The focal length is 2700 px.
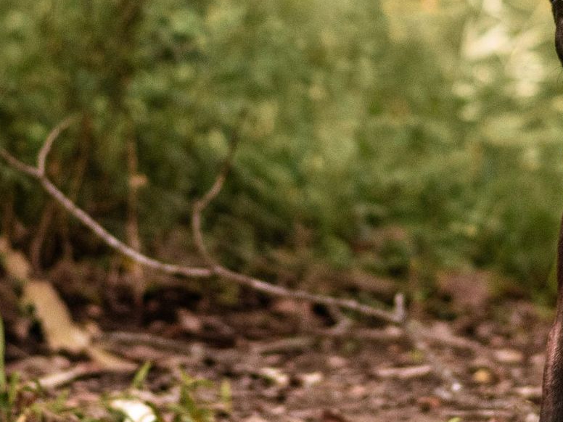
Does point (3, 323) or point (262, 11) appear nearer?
point (3, 323)

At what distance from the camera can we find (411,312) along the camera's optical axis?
43.7 ft

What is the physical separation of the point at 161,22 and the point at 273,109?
10.5 feet

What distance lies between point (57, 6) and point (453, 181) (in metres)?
2.99

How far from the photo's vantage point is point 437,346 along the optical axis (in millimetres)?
12213

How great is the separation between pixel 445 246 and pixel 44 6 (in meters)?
2.49

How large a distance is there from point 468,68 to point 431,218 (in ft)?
5.59

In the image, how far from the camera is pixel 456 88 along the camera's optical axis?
1629cm

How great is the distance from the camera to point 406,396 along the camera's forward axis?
10890 millimetres

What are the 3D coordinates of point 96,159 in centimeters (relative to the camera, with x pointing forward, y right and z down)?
(1254, -86, -24)

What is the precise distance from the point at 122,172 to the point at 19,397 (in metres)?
3.05

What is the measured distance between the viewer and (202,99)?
13296 mm

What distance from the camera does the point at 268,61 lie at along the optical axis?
1354cm

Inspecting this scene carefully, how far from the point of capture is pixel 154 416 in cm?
957

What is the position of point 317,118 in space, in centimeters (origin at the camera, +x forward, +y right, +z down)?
(1535, 20, -53)

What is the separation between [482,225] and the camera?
14.6 m

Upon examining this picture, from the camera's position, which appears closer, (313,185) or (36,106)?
(36,106)

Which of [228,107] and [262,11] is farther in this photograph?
[262,11]

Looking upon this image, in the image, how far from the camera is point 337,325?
12.8 meters

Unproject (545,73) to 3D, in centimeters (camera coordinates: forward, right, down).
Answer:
(1610, 158, -82)

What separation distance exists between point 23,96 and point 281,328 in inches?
66.5
